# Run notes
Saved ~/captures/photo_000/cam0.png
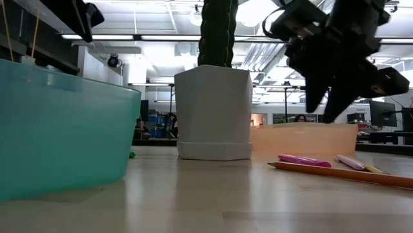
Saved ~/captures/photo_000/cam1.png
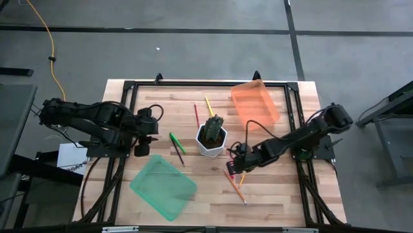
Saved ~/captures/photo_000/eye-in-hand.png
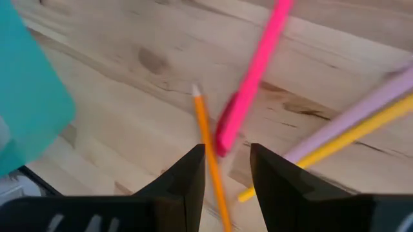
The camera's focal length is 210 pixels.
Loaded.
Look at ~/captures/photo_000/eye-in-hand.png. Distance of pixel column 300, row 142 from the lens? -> 14.9cm
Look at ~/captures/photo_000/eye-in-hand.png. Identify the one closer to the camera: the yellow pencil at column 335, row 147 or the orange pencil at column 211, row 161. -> The yellow pencil
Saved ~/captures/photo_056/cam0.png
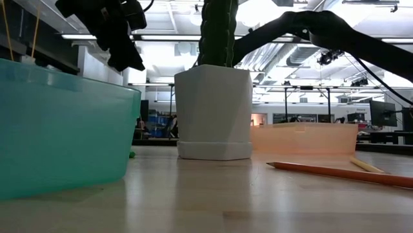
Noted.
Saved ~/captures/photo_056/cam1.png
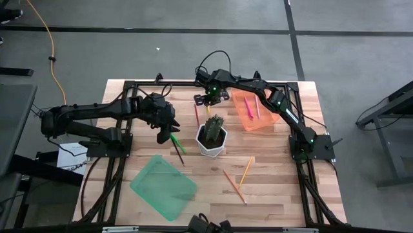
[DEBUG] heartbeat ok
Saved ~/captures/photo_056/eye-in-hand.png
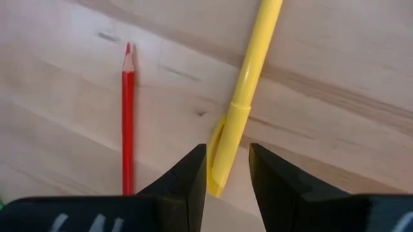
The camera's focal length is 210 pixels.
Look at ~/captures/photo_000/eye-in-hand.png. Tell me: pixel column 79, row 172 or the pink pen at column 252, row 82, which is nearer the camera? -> The pink pen at column 252, row 82
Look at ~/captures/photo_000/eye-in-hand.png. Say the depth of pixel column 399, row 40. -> 11.3cm
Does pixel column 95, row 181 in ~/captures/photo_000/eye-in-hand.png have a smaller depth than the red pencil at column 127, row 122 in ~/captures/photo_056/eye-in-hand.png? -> No
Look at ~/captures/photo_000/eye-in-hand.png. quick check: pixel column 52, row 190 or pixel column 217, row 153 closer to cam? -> Pixel column 217, row 153
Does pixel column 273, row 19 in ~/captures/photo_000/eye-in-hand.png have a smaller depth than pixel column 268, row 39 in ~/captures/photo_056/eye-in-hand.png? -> No
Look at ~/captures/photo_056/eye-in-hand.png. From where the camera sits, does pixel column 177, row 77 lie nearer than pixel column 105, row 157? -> Yes
